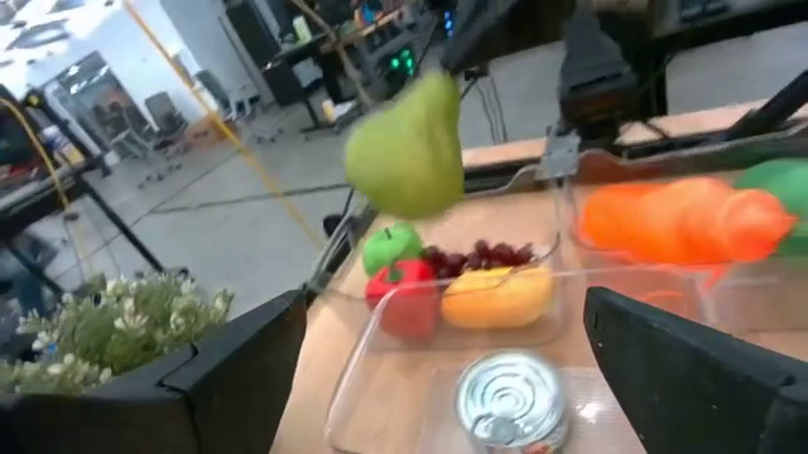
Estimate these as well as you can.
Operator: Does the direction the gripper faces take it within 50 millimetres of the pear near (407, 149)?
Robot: yes
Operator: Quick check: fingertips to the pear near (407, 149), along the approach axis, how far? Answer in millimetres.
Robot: 158 millimetres
